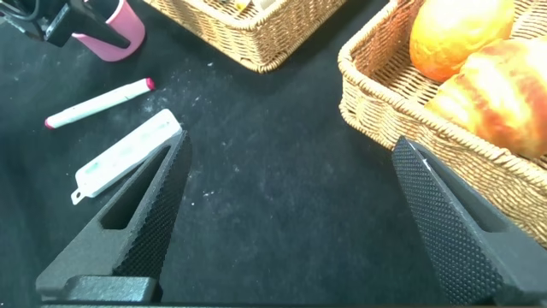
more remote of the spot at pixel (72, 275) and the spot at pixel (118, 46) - The spot at pixel (118, 46).
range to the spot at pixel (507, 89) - 17.9 cm.
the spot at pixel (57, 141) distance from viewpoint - 35.8 cm.
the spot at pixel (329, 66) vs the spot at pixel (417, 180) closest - The spot at pixel (417, 180).
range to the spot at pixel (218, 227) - 25.5 cm.
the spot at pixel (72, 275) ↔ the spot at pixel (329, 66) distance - 29.9 cm.
